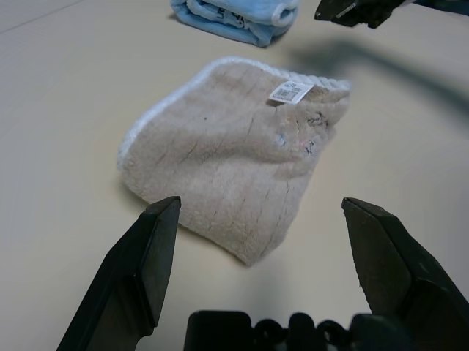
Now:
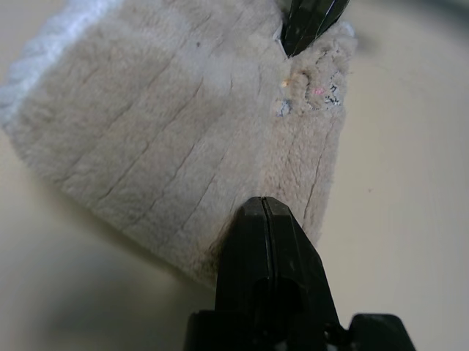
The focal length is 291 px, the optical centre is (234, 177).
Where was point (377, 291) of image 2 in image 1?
[324, 275]
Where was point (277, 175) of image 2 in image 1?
[266, 194]
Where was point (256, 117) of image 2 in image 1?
[258, 160]
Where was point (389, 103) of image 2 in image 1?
[359, 162]
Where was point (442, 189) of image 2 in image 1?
hidden
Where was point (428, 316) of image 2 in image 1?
[357, 296]
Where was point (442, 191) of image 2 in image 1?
hidden
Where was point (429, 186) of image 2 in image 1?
hidden
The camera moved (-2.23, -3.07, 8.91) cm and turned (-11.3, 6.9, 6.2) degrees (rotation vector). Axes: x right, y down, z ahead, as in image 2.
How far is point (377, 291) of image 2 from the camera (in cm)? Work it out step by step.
Match in image 1: (324, 275)
Lens distortion: small
Without the rotation = (324, 275) rotated by (11.3, -6.9, -6.2) degrees = (290, 205)
Parallax in x = 290 − 377 = -87 px
Pixels from centre = 290 − 234 = 56 px
Depth = (focal length × move right − pixels from centre × move ahead) ÷ parallax = (291 × (-2.23) − 56 × 8.91) ÷ (-87) = (-648.93 − 498.96) ÷ (-87) = -1147.89 ÷ (-87) = 13.2 cm
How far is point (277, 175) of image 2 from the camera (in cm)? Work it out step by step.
Match in image 1: (266, 194)
Lens distortion: small
Without the rotation = (266, 194) rotated by (11.3, -6.9, -6.2) degrees = (229, 135)
Parallax in x = 229 − 277 = -48 px
Pixels from centre = 229 − 234 = -5 px
Depth = (focal length × move right − pixels from centre × move ahead) ÷ parallax = (291 × (-2.23) − (-5) × 8.91) ÷ (-48) = (-648.93 − (-44.55)) ÷ (-48) = -604.38 ÷ (-48) = 12.6 cm
